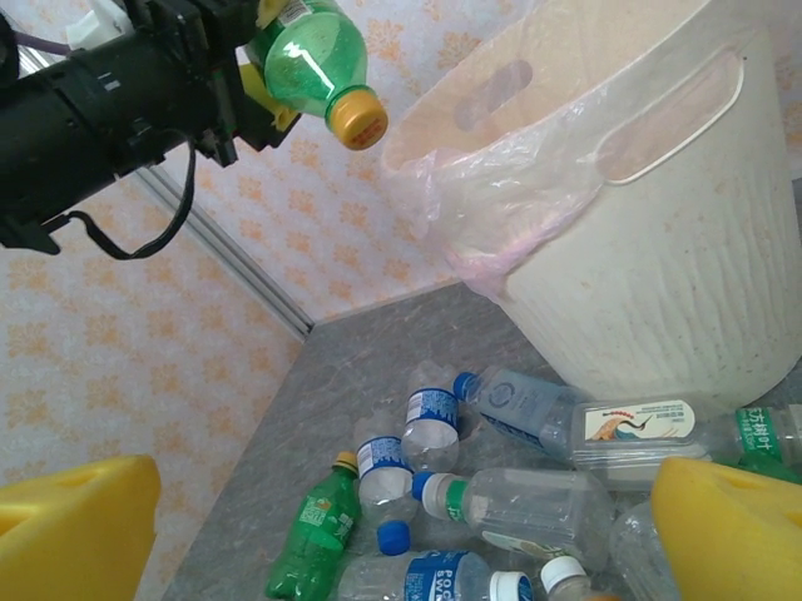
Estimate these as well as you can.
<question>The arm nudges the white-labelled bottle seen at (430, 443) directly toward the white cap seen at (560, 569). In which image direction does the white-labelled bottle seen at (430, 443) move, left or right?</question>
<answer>right</answer>
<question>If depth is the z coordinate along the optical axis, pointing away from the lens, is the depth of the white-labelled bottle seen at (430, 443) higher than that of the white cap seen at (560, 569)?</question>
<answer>yes</answer>
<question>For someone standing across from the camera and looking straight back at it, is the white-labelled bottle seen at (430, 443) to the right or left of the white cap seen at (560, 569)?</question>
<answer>right</answer>
